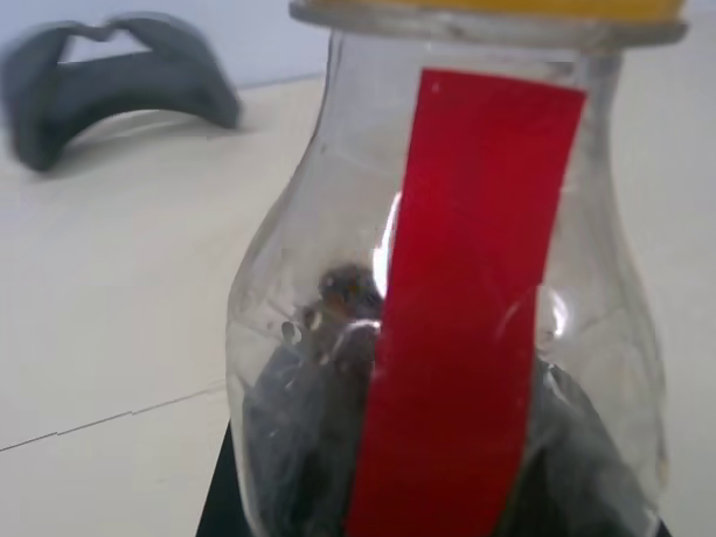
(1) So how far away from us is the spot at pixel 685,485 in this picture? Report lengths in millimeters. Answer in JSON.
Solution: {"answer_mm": 144}
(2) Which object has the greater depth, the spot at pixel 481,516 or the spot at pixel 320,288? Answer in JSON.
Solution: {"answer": "spot at pixel 320,288"}
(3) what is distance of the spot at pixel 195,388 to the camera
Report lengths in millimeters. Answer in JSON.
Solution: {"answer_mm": 188}
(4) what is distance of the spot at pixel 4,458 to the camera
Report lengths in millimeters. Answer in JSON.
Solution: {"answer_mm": 168}
